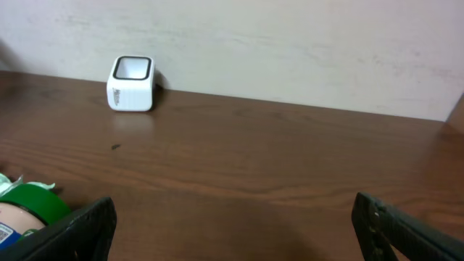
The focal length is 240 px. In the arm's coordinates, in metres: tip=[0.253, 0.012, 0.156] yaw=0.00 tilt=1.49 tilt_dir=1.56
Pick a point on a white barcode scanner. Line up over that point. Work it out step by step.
White barcode scanner: at (129, 84)
Where the gripper would land: below the image
Error right in the image ≈ -0.197 m
Error up in the image ≈ 0.385 m
Image right, in the arm's axes = (cos(yaw), sin(yaw)) = (cos(0.00), sin(0.00)) = (1.000, 0.000)
Image up, in the arm's axes = (-sin(yaw), cos(yaw)) = (0.000, 1.000)
Move = error right × image right + error up × image up = -0.197 × (1.000, 0.000) + 0.385 × (0.000, 1.000) = (-0.197, 0.385) m
New position = tip + move = (0.253, 0.012) + (-0.197, 0.385) = (0.056, 0.397) m
Distance to move = √((-0.197)² + 0.385²) = 0.432 m
Lined up before moving (within 0.02 m)? 0.432 ≥ 0.02, so no
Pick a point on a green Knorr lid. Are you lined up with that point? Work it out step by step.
Green Knorr lid: at (27, 196)
Where the gripper would land: below the image
Error right in the image ≈ -0.179 m
Error up in the image ≈ 0.090 m
Image right, in the arm's axes = (cos(yaw), sin(yaw)) = (cos(0.00), sin(0.00)) = (1.000, 0.000)
Image up, in the arm's axes = (-sin(yaw), cos(yaw)) = (0.000, 1.000)
Move = error right × image right + error up × image up = -0.179 × (1.000, 0.000) + 0.090 × (0.000, 1.000) = (-0.179, 0.090) m
New position = tip + move = (0.253, 0.012) + (-0.179, 0.090) = (0.074, 0.102) m
Distance to move = √((-0.179)² + 0.090²) = 0.200 m
Lined up (within 0.02 m)? 0.200 ≥ 0.02, so no
